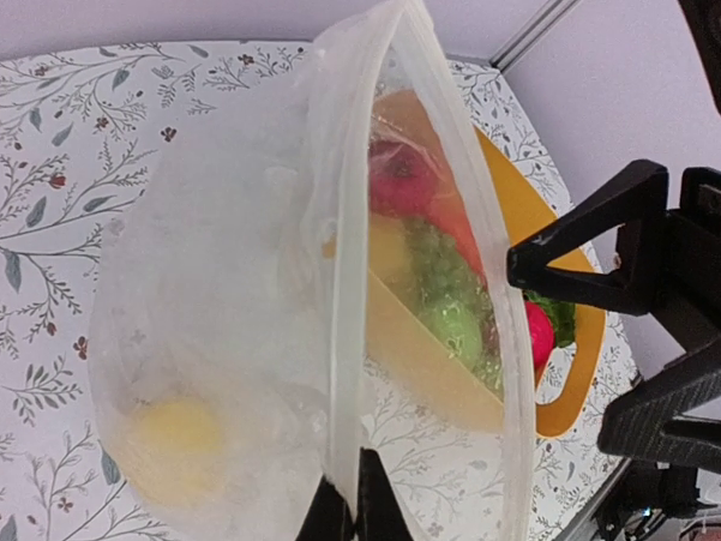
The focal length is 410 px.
### Next: depth of the surface at (647, 114) minus depth of the surface at (239, 511).
Options: 248 millimeters | 539 millimeters | 114 millimeters | 53 millimeters
248 millimeters

### How far back from the lens is the surface at (480, 41)?
Options: 642 millimeters | 340 millimeters | 1215 millimeters
642 millimeters

### Kindly provide the distance between the surface at (138, 436) and the surface at (612, 143).
Options: 501 millimeters | 767 millimeters
767 millimeters

### Say which is more distant from the camera: the surface at (334, 511) or the surface at (612, 143).
Options: the surface at (612, 143) | the surface at (334, 511)
the surface at (612, 143)

